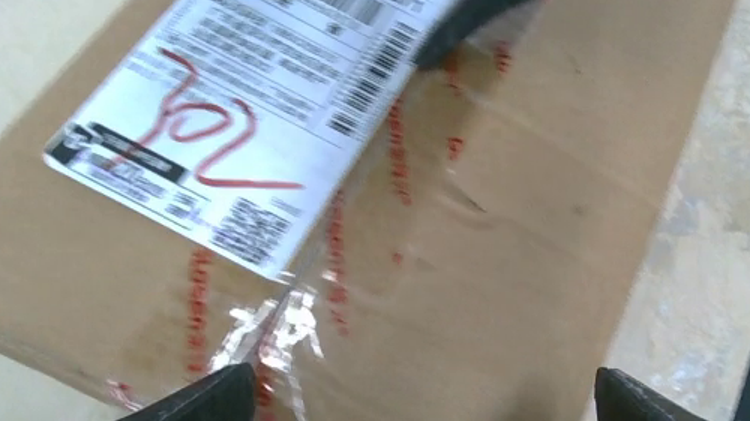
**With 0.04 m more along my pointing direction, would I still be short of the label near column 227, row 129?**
Yes.

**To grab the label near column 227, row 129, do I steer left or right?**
left

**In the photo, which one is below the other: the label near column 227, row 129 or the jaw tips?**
The jaw tips.

